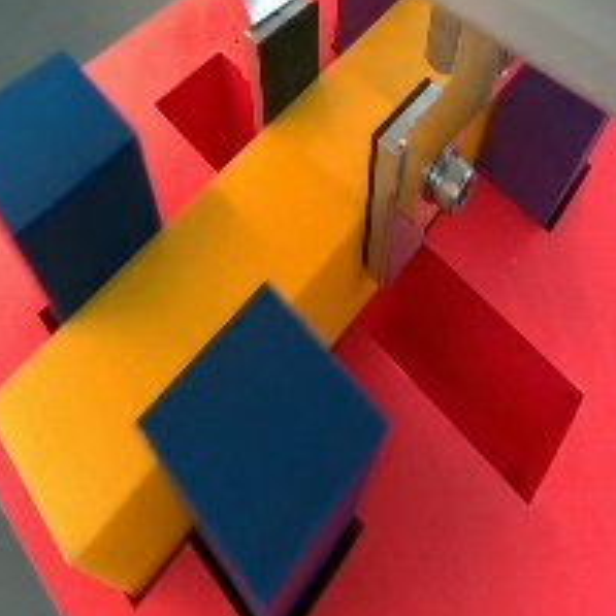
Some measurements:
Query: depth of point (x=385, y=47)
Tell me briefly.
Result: About 0.152 meters.
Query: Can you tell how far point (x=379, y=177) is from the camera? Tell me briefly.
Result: Looks like 0.112 meters.
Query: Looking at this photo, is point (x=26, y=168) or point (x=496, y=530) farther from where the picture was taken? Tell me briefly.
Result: Point (x=496, y=530) is more distant.
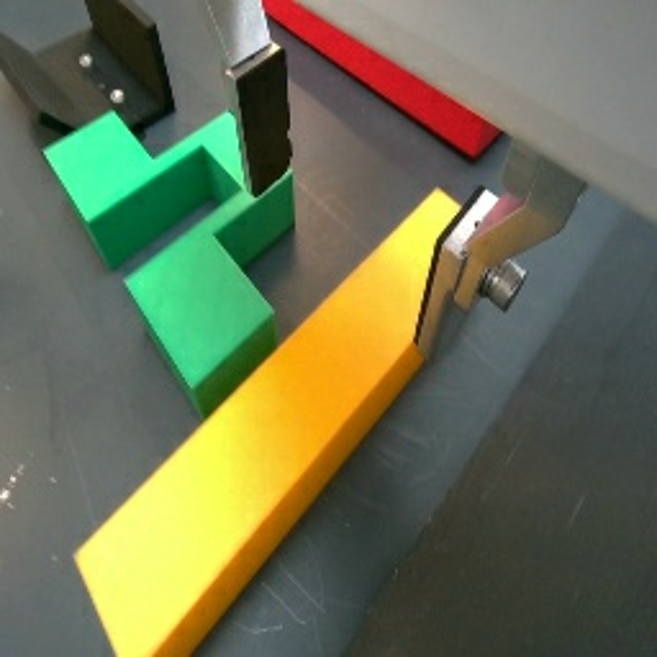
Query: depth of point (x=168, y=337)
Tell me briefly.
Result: About 0.177 meters.
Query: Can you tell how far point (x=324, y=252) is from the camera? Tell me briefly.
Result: Looks like 0.239 meters.
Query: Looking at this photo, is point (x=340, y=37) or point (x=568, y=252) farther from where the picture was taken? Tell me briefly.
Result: Point (x=340, y=37) is more distant.
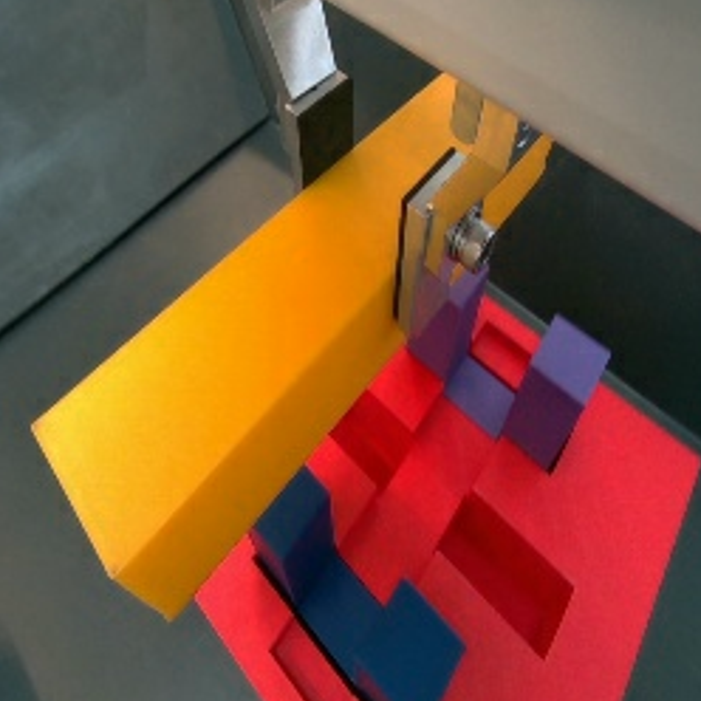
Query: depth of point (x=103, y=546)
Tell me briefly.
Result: About 0.089 meters.
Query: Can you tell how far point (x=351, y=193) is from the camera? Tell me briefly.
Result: Looks like 0.137 meters.
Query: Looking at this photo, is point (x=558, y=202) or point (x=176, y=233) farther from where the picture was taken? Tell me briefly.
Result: Point (x=176, y=233) is more distant.
